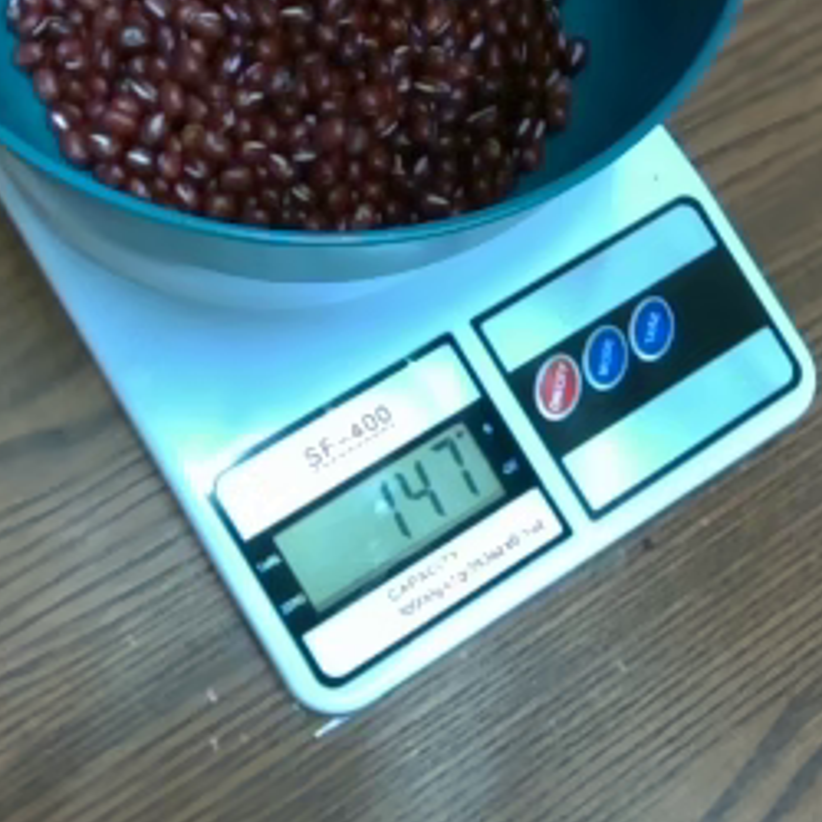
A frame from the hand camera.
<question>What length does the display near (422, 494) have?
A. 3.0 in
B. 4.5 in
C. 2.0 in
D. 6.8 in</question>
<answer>C</answer>
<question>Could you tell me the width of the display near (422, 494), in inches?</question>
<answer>0.8 in</answer>
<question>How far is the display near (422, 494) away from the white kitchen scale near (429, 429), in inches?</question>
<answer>0.6 in</answer>
